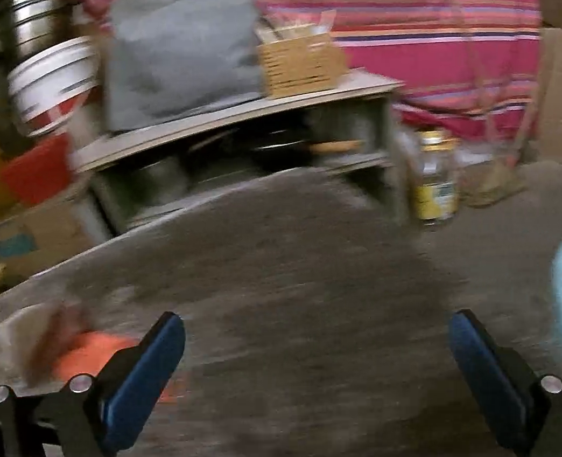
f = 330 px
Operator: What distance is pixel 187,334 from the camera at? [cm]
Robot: Around 25.8 cm.
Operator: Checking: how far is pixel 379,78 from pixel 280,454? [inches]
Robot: Around 31.7 in.
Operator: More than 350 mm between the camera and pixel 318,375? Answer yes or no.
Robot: No.
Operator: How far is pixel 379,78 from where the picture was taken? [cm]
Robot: Around 74.0 cm.
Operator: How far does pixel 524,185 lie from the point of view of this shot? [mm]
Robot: Around 1121 mm.
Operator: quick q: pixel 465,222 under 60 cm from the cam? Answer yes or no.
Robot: No.
